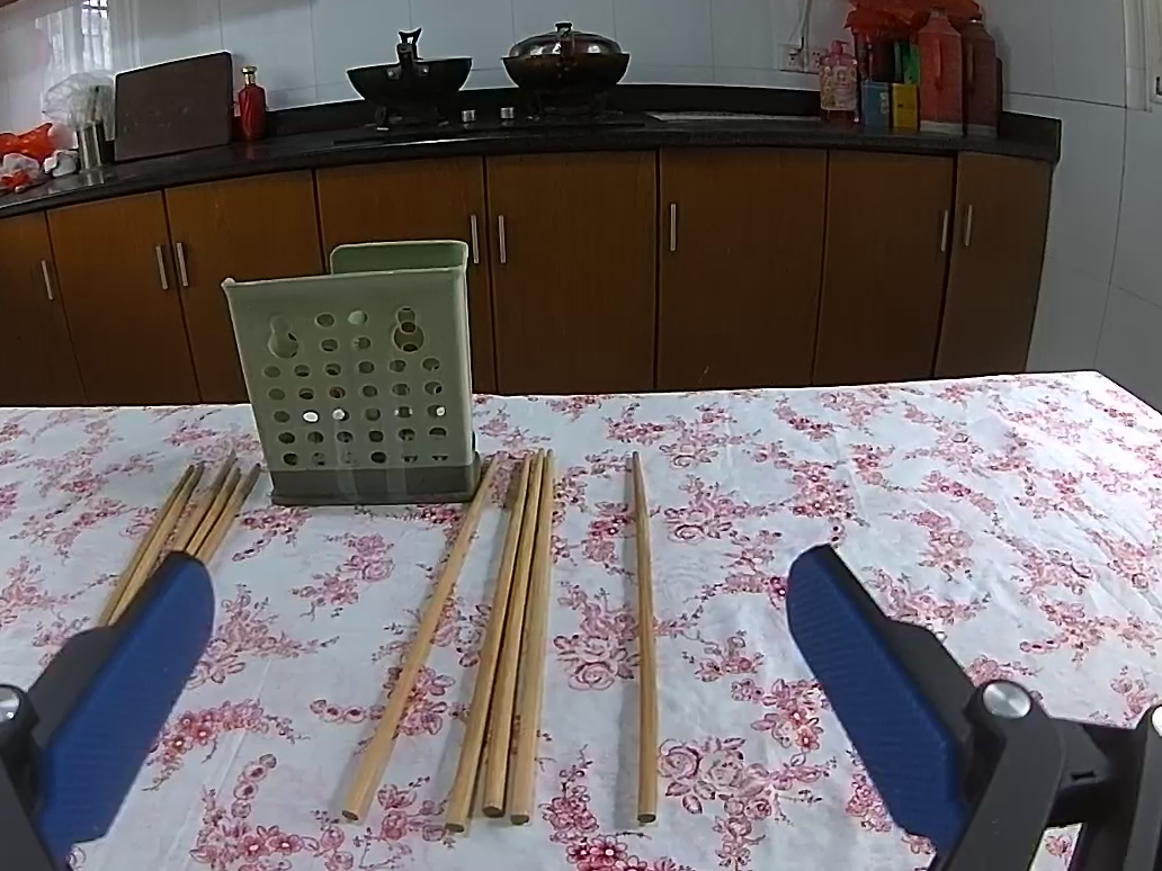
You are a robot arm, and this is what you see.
**Which one is more in the foreground, the pale green perforated utensil holder or the chopstick located at (377, 752)?**
The chopstick.

**For a two-finger grasp, how wide is the pale green perforated utensil holder (centimetres)? Round it. Write numbers in words.**
Thirteen centimetres.

**How distant is the pale green perforated utensil holder located at (351, 356) from the chopstick located at (377, 752) (centimetres)? Round it. Write numbers in words.**
Twenty centimetres.

